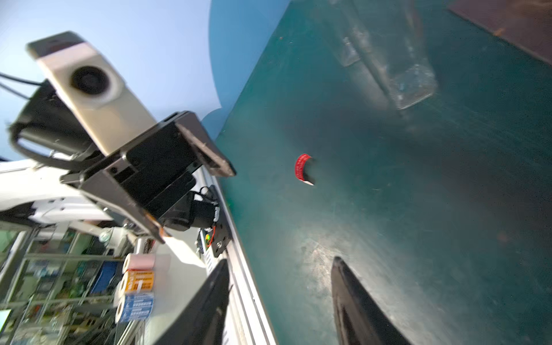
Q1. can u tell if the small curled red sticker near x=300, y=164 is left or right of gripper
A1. right

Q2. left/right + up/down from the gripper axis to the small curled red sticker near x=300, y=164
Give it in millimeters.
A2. 42 mm right, 80 mm down

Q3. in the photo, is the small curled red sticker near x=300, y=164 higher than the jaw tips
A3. yes

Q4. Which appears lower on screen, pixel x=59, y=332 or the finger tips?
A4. pixel x=59, y=332

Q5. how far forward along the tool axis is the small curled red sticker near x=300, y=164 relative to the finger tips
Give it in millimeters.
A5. approximately 261 mm

